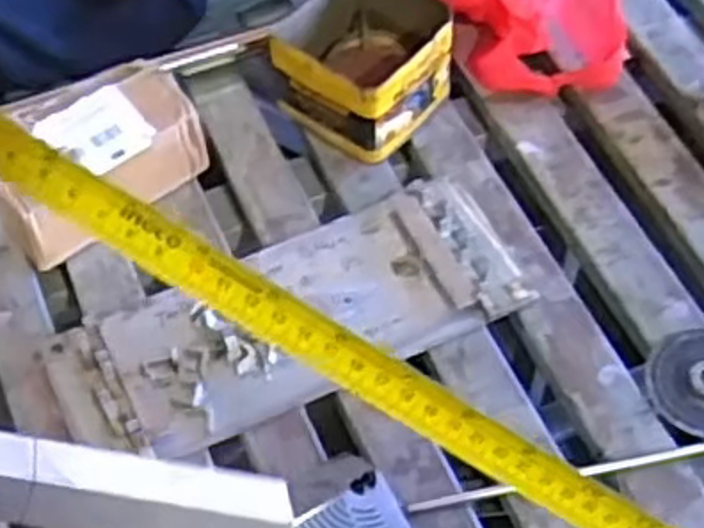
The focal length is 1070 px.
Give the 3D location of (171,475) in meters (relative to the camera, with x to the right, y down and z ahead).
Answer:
(-0.060, 0.071, 0.353)

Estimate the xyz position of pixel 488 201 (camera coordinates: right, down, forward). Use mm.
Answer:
(109, -49, 882)

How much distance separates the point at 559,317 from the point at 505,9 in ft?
0.860

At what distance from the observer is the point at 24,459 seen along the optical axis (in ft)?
1.072

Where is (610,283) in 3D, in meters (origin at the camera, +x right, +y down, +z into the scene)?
(0.198, 0.016, 0.835)

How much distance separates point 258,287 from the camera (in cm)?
32.4

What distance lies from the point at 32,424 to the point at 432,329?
306 mm

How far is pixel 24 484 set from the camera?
1.060 feet

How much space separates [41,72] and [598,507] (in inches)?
28.14

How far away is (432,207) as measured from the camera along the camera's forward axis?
86.2 cm

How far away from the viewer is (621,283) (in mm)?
832

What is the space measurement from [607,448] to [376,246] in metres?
0.235

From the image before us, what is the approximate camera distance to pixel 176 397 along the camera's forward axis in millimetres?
777

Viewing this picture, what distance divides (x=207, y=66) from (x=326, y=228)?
8.16 inches

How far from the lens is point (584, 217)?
2.846ft

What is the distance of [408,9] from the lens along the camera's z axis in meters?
0.942

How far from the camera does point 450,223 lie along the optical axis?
852 millimetres
